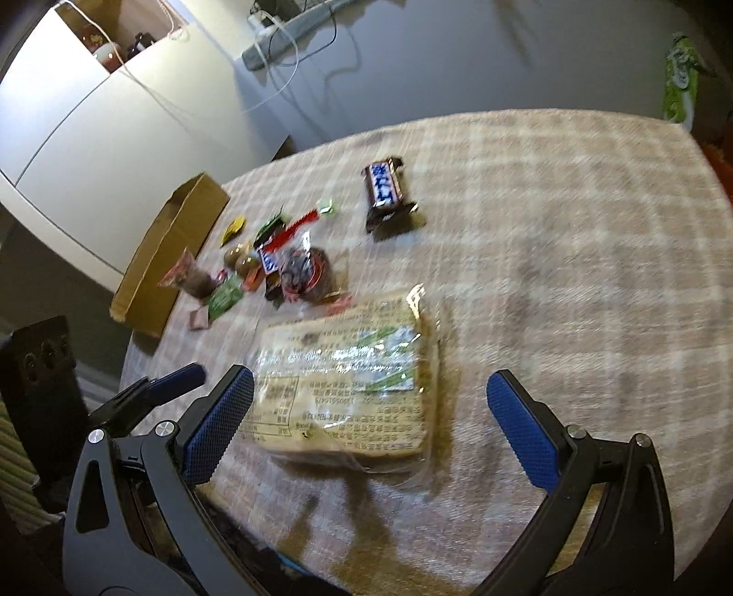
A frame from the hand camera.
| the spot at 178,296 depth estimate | 13 inches. |
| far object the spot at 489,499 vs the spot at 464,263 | The spot at 464,263. |
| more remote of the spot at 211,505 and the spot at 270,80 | The spot at 270,80. |
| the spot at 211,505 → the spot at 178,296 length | 11 inches. |
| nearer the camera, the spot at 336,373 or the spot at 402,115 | The spot at 336,373. |
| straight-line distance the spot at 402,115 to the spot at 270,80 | 15 inches. |
